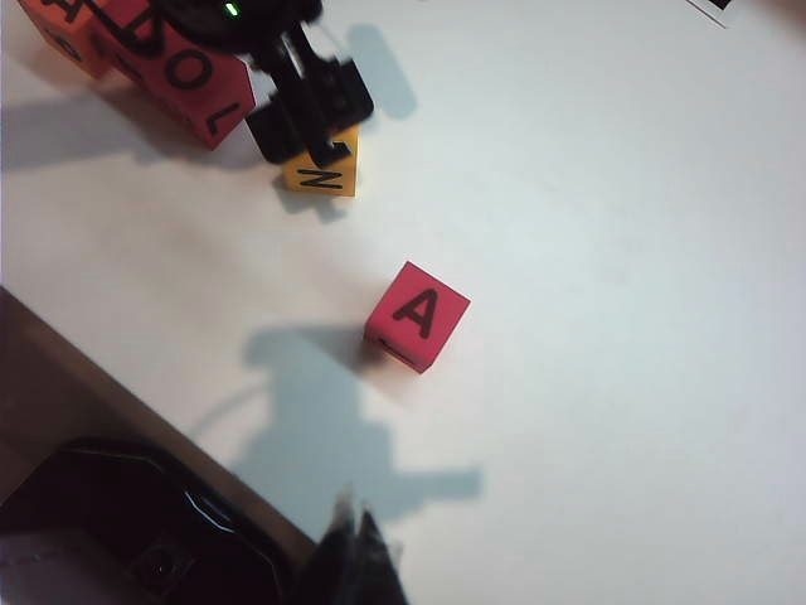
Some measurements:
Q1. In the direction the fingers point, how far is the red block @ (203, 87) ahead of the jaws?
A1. 34.3 cm ahead.

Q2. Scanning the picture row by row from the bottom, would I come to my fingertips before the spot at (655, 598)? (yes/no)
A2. No.

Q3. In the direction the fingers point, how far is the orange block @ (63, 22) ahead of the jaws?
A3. 36.2 cm ahead.

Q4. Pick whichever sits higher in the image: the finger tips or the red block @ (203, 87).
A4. The red block @ (203, 87) is higher in the image.

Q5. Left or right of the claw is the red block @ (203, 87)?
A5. Left, no doubt.

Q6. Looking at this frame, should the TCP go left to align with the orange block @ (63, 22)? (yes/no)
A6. Yes

